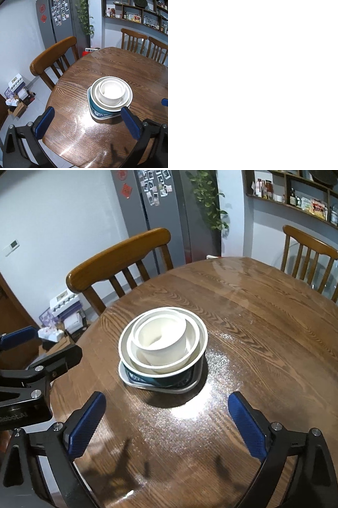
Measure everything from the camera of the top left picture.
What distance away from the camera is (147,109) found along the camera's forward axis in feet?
0.783

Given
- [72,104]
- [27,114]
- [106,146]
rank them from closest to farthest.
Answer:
[106,146] < [72,104] < [27,114]

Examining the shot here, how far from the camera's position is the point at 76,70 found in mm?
444

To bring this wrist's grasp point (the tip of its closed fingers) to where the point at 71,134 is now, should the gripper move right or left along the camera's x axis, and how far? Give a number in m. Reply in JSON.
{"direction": "left", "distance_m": 0.052}

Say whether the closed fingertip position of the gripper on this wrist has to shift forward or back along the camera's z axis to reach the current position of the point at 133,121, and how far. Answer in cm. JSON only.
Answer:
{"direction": "back", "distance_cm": 6.3}

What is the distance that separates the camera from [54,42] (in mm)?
1261

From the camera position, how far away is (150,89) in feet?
0.989

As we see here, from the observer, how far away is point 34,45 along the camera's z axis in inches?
51.03

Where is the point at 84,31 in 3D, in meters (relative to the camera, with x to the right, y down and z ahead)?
(-0.010, -0.890, 1.125)

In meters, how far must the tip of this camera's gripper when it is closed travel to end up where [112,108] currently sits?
0.114

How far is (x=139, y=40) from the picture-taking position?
0.940m

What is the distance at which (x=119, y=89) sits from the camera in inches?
9.24

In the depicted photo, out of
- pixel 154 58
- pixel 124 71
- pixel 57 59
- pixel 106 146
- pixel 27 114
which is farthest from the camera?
pixel 27 114

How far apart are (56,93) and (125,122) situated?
12.54 inches

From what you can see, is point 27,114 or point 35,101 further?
point 35,101

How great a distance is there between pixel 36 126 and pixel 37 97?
1.502 metres

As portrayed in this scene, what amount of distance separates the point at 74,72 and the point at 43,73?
0.566 ft

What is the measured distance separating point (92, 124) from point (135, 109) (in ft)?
0.590

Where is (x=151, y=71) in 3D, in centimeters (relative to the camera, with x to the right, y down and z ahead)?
(46.0, -8.7, 39.0)

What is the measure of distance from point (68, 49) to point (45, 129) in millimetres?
1321

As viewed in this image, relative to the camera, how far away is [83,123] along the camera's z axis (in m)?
0.250

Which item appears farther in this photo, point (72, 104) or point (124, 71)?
point (124, 71)

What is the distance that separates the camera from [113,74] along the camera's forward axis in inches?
15.67

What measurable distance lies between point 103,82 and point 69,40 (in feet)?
1.477

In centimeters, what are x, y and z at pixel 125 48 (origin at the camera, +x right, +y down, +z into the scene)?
(72.1, -61.9, 113.9)

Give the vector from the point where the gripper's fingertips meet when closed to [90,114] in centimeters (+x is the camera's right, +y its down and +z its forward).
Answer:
(1.3, 7.5, 13.8)
